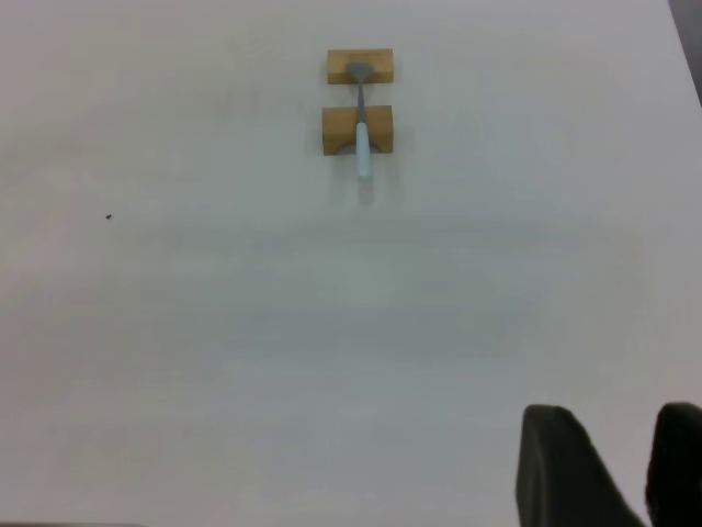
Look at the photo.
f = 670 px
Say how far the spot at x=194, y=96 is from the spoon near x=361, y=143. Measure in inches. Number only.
7.1
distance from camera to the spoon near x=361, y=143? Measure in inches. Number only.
21.7
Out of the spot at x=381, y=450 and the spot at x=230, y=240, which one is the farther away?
spot at x=230, y=240
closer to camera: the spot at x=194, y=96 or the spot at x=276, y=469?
spot at x=276, y=469
